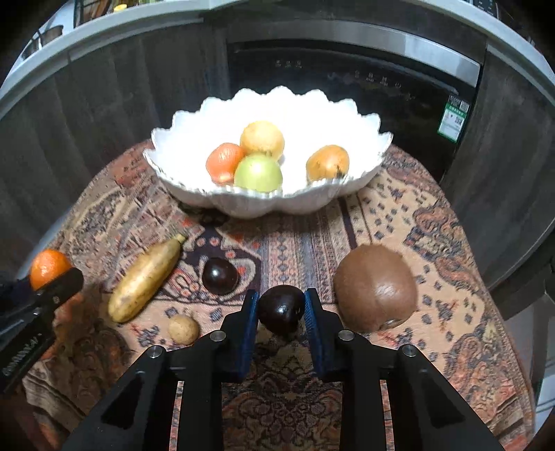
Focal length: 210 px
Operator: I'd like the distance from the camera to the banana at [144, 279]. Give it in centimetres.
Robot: 14.4
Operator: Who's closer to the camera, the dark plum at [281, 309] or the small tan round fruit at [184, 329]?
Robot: dark plum
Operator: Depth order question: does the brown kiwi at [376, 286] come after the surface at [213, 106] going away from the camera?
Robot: no
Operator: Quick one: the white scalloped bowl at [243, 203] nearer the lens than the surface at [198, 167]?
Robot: yes
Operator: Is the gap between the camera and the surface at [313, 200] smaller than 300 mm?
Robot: yes
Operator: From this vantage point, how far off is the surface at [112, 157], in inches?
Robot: 14.6
